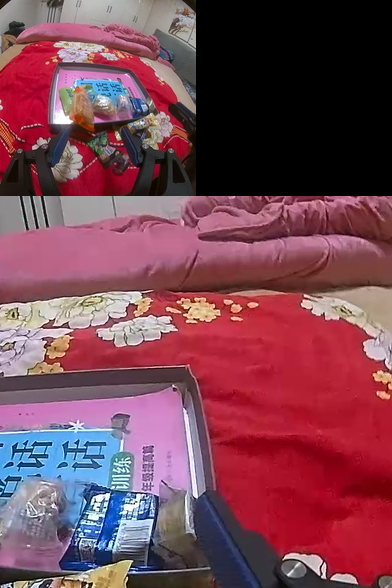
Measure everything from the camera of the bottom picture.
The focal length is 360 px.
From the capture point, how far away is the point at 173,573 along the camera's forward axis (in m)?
0.182

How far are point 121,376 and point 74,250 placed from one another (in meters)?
0.476

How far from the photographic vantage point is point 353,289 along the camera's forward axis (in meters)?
0.792

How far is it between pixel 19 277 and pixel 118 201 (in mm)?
2081

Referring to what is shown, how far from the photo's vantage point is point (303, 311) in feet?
1.758

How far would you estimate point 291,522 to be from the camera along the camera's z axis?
0.809 ft

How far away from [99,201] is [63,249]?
2.020 meters

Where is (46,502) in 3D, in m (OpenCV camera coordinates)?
(-0.093, 0.072, 0.210)

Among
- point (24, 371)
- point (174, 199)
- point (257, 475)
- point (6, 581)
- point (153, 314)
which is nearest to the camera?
point (6, 581)

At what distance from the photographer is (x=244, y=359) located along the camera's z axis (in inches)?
16.48

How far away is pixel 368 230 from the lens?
2.661ft

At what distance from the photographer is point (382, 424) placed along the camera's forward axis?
12.54 inches

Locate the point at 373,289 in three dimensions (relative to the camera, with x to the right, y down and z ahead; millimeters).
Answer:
(458, -244, 801)

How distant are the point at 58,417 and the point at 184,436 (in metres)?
0.130

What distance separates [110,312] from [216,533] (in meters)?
0.500

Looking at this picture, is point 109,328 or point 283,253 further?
point 283,253

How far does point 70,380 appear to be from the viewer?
36.6cm

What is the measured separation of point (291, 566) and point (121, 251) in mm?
732

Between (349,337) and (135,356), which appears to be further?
(349,337)

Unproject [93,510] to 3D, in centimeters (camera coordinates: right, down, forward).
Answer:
(-6.5, 7.9, 22.2)

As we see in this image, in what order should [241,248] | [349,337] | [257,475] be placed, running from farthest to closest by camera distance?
[241,248] → [349,337] → [257,475]

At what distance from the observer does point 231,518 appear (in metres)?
0.104

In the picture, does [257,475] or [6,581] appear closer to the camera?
[6,581]
